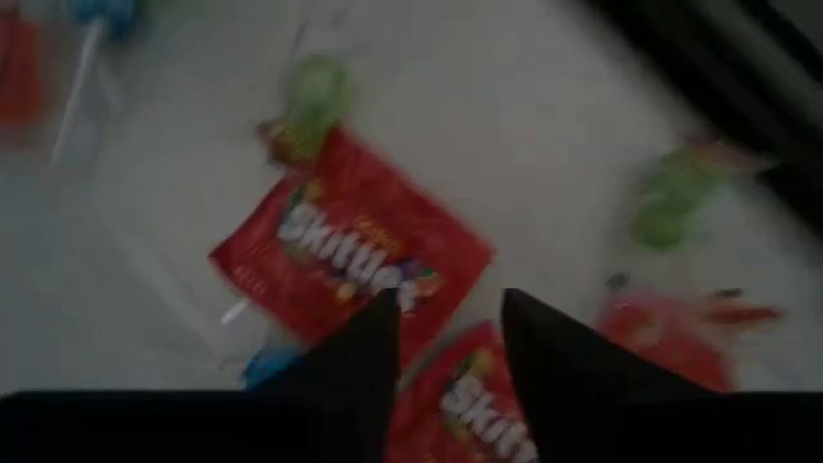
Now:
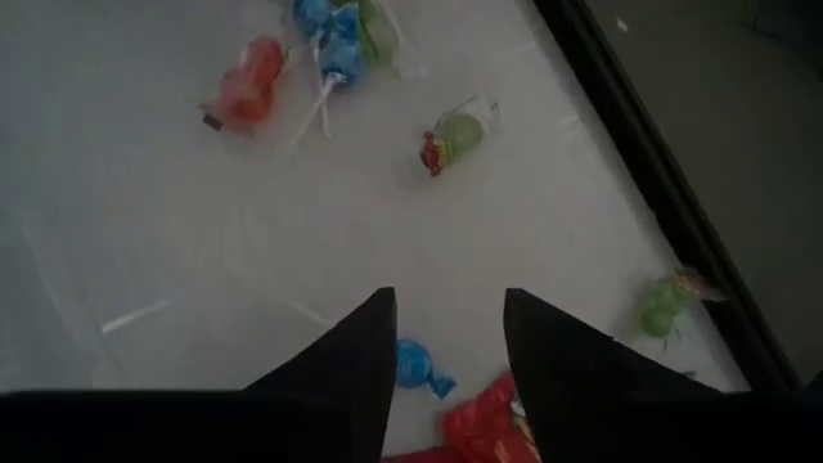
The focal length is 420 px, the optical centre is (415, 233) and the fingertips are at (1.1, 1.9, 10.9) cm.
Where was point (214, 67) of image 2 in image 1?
out of view
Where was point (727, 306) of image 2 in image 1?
[791, 172]
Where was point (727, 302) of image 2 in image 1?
[785, 167]
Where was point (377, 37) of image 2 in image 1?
out of view
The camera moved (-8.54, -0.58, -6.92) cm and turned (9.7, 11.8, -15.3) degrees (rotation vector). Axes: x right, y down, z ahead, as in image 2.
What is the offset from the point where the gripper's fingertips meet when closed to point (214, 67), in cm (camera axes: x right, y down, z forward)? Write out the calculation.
In image 1: out of view, so can't triangulate
Estimated depth ≈ 20.5 cm
Right of the camera = (x - centre x) × depth / focal length = (214 - 415) × 20.5 / 420 = -9.8 cm
Down from the camera = (y - centre y) × depth / focal length = (67 - 233) × 20.5 / 420 = -8.1 cm
Offset = (right, down, depth) - fingertips = (-9.8, -8.1, 20.5) - (1.1, 1.9, 10.9) = (-10.9, -10.0, 9.6) cm
Between the fingers? no
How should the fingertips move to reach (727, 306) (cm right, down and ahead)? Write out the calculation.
In image 1: (791, 172)
Lens distortion: small
With the camera's turn undone = (791, 172) rotated by (-9.7, -11.8, 15.3) degrees = (654, 324)
Parallax in x = 654 - 727 = -73 px
Pixels from centre = 654 - 415 = 239 px
Depth = (focal length × move right - pixels from centre × move ahead) / parallax = (420 × (-8.54) - 239 × (-6.92)) / (-73) = (-3586.8 - (-1653.88)) / (-73) = -1932.92 / (-73) = 26.5 cm
Right of the camera ≈ 19.9 cm
Down from the camera ≈ 4.7 cm
Offset = (right, down, depth) - fingertips = (19.9, 4.7, 26.5) - (1.1, 1.9, 10.9) = (18.8, 2.8, 15.6) cm
Between the fingers? no
